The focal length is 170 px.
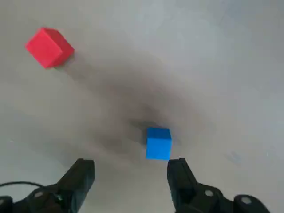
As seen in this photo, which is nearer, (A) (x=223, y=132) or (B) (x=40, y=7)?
(B) (x=40, y=7)

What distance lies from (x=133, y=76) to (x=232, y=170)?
0.239 m

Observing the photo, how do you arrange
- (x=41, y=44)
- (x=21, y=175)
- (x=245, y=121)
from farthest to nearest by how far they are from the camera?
(x=21, y=175) > (x=245, y=121) > (x=41, y=44)

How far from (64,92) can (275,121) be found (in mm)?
333

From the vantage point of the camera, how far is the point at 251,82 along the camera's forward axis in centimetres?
24.8

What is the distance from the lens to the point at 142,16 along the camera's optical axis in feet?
0.737

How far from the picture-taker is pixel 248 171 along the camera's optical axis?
301mm

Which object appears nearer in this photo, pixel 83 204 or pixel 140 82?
pixel 140 82

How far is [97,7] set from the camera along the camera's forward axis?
0.732 feet

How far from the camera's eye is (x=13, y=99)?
0.272 meters

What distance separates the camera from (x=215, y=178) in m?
0.308

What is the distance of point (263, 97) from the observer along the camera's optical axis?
0.837 ft

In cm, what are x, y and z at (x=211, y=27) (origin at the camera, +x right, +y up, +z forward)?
(9.1, 10.8, 22.6)

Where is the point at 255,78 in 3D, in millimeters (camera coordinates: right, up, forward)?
(162, 43, 246)

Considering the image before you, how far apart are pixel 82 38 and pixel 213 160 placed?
0.285m

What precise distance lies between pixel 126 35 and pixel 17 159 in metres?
0.294

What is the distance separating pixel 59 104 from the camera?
27.1 cm
